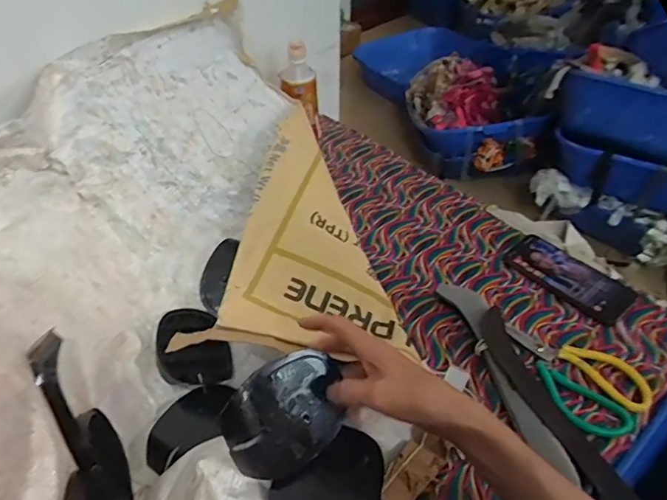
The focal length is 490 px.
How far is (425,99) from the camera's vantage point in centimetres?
222.1

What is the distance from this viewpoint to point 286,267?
647 millimetres

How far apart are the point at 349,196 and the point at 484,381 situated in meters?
0.412

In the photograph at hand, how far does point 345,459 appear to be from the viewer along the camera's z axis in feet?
1.465

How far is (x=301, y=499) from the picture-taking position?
42.2cm

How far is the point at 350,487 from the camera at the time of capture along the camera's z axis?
43.4 centimetres

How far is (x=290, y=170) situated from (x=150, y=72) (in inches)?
10.60

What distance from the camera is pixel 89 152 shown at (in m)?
0.650

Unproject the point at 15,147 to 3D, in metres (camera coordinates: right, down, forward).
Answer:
(-0.395, -0.127, 0.575)

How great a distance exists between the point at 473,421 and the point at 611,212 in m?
1.846

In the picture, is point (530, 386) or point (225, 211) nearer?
point (530, 386)

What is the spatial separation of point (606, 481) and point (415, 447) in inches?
7.94

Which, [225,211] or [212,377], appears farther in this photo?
[225,211]

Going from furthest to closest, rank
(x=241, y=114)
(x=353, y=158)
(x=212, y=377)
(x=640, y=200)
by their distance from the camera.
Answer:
(x=640, y=200) → (x=353, y=158) → (x=241, y=114) → (x=212, y=377)

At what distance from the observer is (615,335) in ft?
2.253

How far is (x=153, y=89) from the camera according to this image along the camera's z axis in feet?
2.385

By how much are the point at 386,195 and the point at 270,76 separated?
0.319 meters

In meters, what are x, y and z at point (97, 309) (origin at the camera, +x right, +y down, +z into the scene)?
(-0.285, 0.072, 0.567)

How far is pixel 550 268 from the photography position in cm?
76.4

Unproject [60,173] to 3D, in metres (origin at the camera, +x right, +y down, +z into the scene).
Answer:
(-0.367, -0.103, 0.629)

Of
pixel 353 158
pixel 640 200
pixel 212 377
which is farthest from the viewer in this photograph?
pixel 640 200

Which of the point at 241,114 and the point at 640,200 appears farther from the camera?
the point at 640,200

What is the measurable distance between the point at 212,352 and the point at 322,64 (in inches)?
28.44
